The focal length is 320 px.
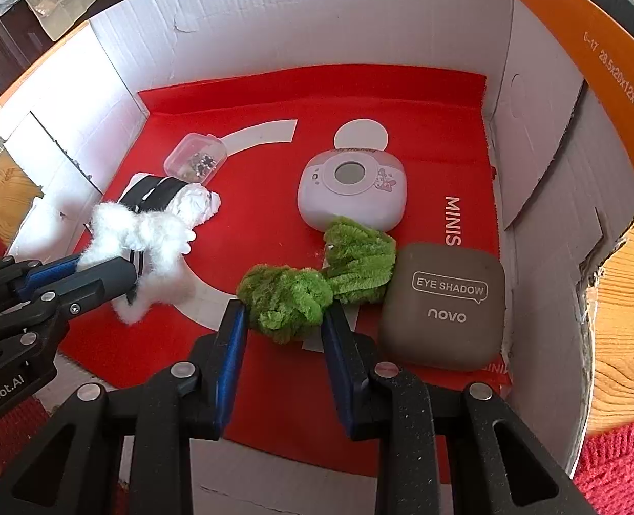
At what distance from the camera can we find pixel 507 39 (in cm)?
11.6

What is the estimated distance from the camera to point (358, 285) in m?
0.12

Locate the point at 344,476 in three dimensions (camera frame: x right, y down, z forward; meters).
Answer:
(0.013, 0.082, 0.098)

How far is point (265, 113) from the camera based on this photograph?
0.20m

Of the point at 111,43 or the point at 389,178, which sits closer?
the point at 389,178

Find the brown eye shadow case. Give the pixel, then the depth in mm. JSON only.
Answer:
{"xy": [443, 307], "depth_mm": 106}

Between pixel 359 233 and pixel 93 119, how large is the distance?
206mm

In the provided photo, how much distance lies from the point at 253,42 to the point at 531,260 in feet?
0.63

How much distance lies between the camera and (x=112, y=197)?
18.9 centimetres

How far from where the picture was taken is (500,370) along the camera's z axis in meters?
0.10

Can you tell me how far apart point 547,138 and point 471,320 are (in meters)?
0.08

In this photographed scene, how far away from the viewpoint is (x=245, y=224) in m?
0.16

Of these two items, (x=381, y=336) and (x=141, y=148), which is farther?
(x=141, y=148)

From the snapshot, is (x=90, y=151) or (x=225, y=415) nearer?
(x=225, y=415)

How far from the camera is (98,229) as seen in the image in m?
0.12

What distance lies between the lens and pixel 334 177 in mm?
138

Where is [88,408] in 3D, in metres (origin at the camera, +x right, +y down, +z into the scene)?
(-0.053, 0.038, 0.055)

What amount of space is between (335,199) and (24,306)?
139 mm

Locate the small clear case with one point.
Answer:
[195,156]
